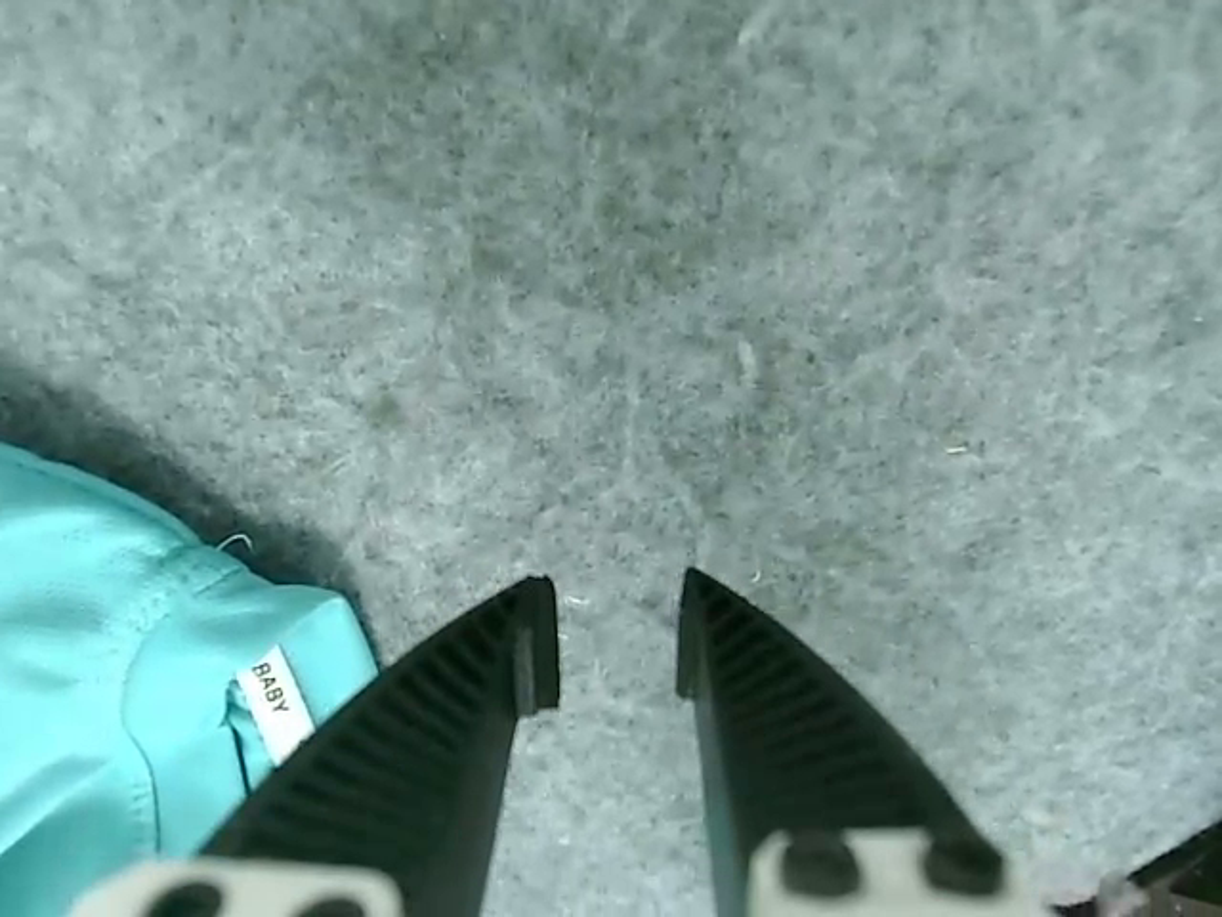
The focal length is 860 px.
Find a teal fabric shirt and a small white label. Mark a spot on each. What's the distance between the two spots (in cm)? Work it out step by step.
Teal fabric shirt: pixel (134, 621), depth: about 15.5 cm
Small white label: pixel (270, 686), depth: about 17.9 cm
Offset across the image: about 2.3 cm
Depth offset = 17.9 - 15.5 = 2.4 cm
Total distance = sqrt(offset across the image^2 + depth offset^2) = sqrt(2.3^2 + 2.4^2) = 3.3 cm
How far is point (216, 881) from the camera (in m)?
0.072
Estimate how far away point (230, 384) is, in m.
0.160
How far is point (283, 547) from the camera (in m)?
0.177
